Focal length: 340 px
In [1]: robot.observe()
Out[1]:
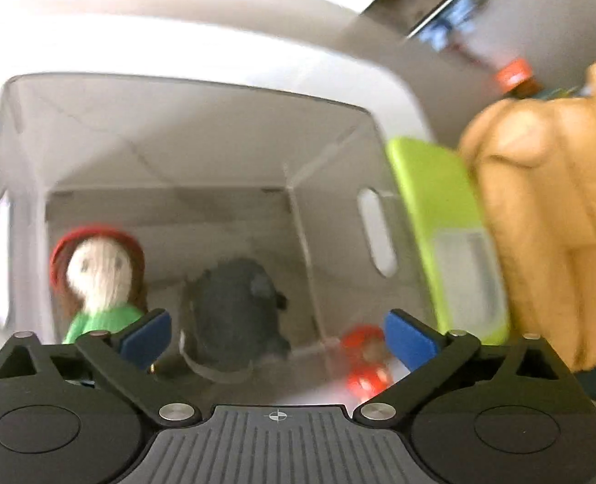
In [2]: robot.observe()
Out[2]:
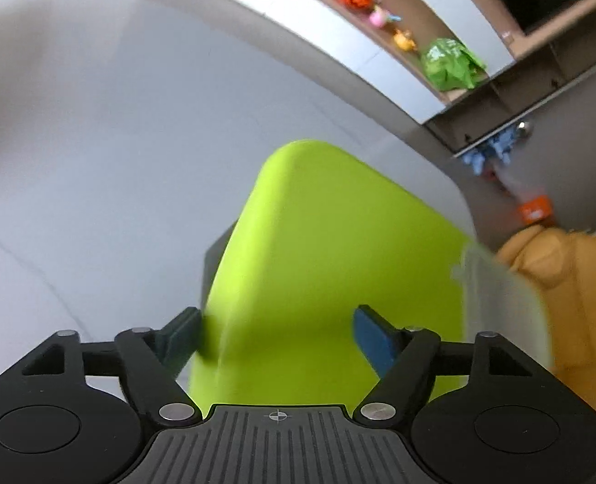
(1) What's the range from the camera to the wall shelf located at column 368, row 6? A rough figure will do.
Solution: Maybe 1444 mm.
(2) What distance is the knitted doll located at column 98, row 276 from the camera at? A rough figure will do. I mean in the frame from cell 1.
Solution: Approximately 201 mm.
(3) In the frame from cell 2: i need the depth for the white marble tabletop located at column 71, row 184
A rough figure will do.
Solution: Roughly 263 mm.
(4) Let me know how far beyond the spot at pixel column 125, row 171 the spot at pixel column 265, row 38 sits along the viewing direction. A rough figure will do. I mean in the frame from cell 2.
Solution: Roughly 1041 mm farther from the camera.
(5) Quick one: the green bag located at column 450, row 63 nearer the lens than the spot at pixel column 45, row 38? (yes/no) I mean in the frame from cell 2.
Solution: no
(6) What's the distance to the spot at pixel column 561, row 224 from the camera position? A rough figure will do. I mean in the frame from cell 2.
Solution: The spot at pixel column 561, row 224 sits about 3163 mm away.
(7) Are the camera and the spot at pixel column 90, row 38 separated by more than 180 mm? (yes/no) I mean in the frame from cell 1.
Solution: yes
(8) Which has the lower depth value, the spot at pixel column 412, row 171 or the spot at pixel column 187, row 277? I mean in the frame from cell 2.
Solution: It looks like the spot at pixel column 187, row 277 is nearer.
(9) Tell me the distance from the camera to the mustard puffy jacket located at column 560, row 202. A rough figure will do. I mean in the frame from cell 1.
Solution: Depth: 908 mm.
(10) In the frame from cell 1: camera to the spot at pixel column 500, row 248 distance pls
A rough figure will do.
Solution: Roughly 655 mm.
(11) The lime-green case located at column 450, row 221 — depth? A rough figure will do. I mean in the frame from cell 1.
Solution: Roughly 535 mm.
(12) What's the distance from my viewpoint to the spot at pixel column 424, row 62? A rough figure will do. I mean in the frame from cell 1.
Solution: Close to 1846 mm.
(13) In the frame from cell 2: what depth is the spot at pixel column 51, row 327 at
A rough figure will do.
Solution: Close to 214 mm.
